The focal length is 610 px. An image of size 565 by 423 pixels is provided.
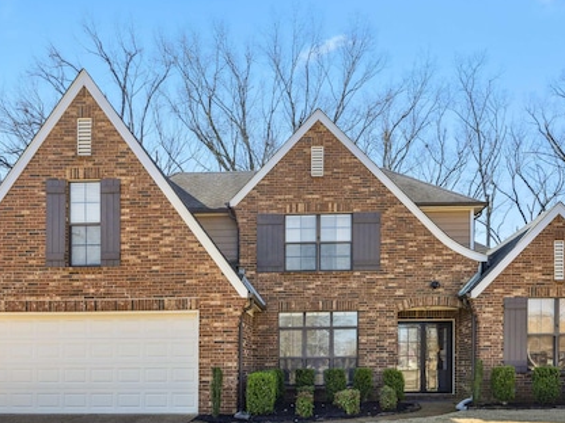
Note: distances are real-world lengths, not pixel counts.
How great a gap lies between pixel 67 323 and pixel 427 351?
9.02m

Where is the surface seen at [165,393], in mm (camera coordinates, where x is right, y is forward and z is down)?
(-2284, 11764, 3554)

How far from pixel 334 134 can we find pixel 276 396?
20.4 feet

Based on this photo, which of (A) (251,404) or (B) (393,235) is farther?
(B) (393,235)

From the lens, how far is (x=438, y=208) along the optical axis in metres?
16.2

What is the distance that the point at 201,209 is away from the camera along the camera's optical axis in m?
15.3

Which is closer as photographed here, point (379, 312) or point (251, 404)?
point (251, 404)

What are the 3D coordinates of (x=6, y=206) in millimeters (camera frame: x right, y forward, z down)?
(-5507, 12249, -89)

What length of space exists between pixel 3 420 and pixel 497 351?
1019 cm

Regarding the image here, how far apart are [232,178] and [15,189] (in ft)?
22.0

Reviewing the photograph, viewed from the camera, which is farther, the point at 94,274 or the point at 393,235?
the point at 393,235

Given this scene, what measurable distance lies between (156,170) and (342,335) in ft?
18.9

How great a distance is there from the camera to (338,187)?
1447 cm

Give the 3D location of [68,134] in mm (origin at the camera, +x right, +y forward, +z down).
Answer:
(-4278, 12341, -1529)

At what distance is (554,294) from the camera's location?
1345 cm

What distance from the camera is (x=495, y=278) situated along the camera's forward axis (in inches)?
528

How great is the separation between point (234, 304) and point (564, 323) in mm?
7515

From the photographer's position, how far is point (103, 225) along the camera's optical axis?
1211 centimetres

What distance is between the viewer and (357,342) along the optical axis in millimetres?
14086

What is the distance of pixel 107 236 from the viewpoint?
12084mm

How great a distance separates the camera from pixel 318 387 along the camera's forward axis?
14.0m
